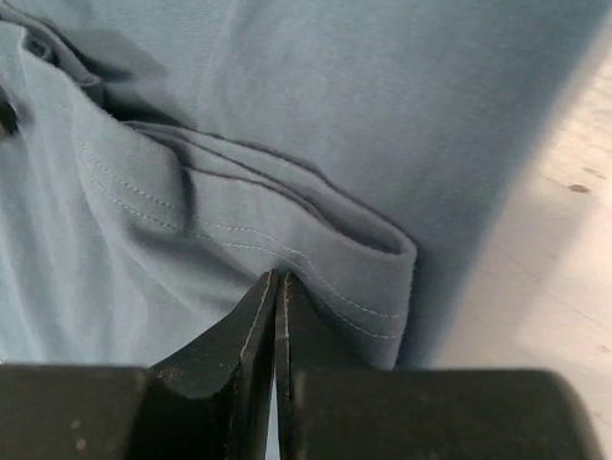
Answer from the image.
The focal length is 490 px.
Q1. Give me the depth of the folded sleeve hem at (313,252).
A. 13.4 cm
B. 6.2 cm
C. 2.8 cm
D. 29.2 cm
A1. A

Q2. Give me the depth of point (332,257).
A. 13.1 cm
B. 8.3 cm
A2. A

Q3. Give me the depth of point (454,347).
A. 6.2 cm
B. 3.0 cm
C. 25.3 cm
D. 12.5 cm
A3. D

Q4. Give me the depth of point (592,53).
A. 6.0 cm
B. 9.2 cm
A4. B

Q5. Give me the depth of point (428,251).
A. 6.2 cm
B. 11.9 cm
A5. B

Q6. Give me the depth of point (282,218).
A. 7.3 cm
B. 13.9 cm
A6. B

